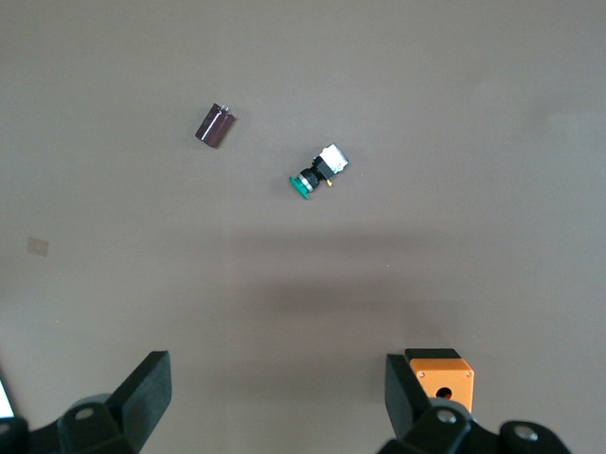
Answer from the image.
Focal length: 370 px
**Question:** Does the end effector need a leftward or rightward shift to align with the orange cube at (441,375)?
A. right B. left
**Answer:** A

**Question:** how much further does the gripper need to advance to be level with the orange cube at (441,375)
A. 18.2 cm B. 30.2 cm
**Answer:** B

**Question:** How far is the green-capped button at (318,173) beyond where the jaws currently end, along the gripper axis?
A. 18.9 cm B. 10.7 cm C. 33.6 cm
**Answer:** C

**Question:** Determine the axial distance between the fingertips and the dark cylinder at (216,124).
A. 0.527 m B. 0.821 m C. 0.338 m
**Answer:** C

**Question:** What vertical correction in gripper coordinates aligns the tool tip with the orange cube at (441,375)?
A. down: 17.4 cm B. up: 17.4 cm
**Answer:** A

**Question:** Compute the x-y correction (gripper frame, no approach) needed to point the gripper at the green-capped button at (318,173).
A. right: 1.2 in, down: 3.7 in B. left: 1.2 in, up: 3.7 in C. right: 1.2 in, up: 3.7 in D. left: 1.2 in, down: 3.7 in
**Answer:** C

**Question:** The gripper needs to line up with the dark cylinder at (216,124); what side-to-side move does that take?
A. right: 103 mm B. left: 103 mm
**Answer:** B

